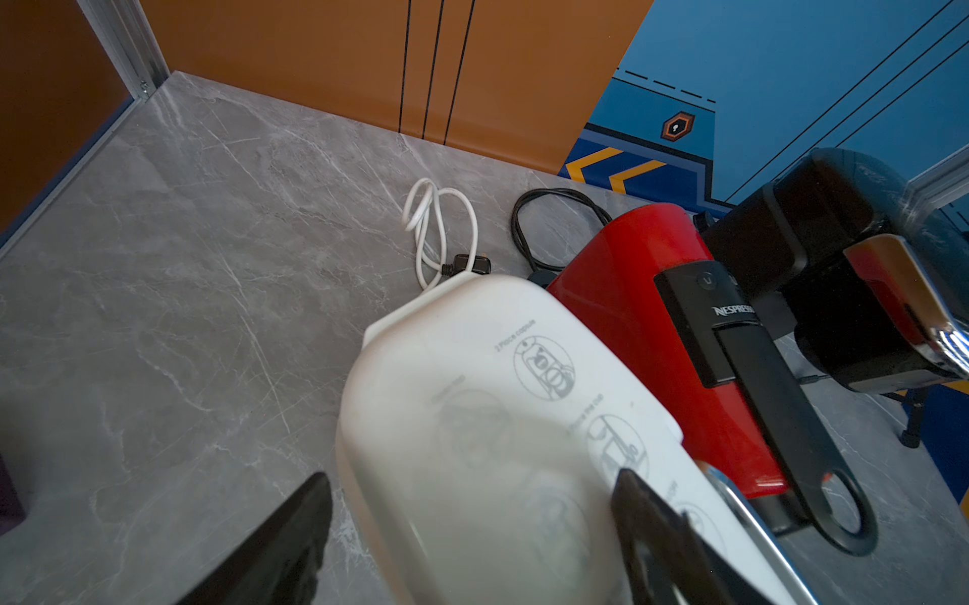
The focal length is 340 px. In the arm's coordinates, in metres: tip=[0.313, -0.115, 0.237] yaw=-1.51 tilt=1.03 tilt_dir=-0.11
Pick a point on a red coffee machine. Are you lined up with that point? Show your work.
Red coffee machine: pixel (644, 286)
Spot straight below the gripper: (474, 488)
Offset right in the image ≈ 0.139 m
Offset up in the image ≈ 0.121 m
Image right, in the arm's axes = (cos(yaw), sin(yaw)) = (cos(-1.51), sin(-1.51)) = (0.061, -0.998)
Image up, in the arm's axes = (-sin(yaw), cos(yaw)) = (0.998, 0.061)
Move = offset right × image right + offset up × image up = 0.139 × (0.061, -0.998) + 0.121 × (0.998, 0.061) = (0.129, -0.131) m
Target = tip + move = (0.313, -0.115) + (0.129, -0.131) = (0.442, -0.246) m
Distance to move = √(0.129² + (-0.131)²) = 0.184 m
Lined up (within 0.02 m)? 0.184 ≥ 0.02, so no
